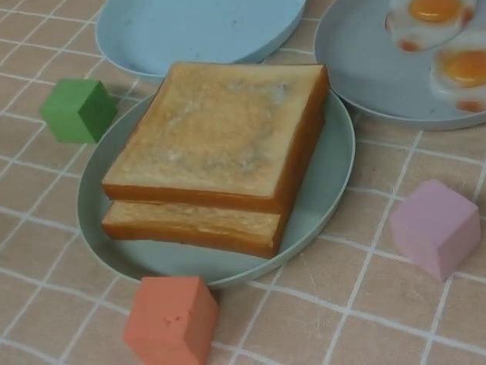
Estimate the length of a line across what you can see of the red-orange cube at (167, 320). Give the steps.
True size ≈ 4.9 cm
Edge pixels: (127, 320), (217, 320)
Size in the image = 217 − 127 = 90 px
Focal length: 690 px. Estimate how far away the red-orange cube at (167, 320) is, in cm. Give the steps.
Distance = focal length × true size / size in the image = 690 × 4.9 / 90 = 37.6 cm
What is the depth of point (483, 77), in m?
0.480
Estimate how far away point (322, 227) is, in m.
0.416
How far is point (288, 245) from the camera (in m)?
0.421
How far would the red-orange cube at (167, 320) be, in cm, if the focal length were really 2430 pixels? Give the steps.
Distance = focal length × true size / size in the image = 2430 × 4.9 / 90 = 132.3 cm
